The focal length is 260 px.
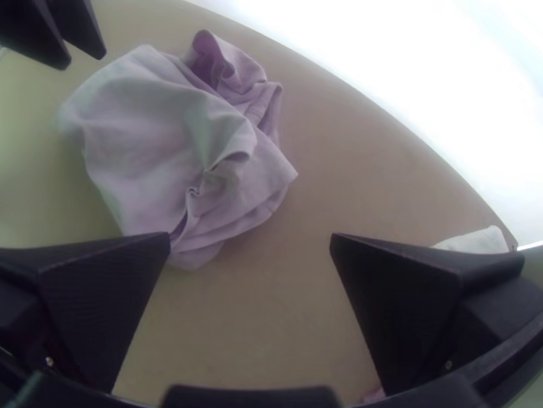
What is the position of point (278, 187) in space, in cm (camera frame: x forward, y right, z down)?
(23.3, 0.6, -1.4)

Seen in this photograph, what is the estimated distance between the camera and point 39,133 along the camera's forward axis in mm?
277

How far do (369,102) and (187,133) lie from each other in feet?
0.884

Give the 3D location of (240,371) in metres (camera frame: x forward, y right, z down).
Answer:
(0.243, -0.030, 0.187)

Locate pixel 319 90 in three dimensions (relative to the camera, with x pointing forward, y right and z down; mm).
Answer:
(336, 69, -156)

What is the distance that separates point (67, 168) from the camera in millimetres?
272

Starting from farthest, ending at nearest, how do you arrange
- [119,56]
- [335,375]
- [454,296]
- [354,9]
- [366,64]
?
[366,64], [354,9], [119,56], [335,375], [454,296]

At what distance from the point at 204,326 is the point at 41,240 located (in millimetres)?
246

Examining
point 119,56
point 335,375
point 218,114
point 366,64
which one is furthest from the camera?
point 366,64

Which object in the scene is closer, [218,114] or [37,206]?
[218,114]

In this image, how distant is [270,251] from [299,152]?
0.403 feet

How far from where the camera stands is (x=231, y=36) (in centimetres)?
34.9

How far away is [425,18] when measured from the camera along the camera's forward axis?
334mm

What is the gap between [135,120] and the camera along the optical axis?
209mm

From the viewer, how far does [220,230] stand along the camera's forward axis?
221 mm

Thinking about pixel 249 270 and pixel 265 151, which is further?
pixel 249 270

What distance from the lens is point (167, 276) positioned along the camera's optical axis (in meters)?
0.260

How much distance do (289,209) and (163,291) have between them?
0.550ft

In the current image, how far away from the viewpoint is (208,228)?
211mm

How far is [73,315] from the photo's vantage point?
46 millimetres

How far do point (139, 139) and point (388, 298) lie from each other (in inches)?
8.83

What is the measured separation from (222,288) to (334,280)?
0.122 meters

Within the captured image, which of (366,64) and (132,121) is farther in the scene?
(366,64)
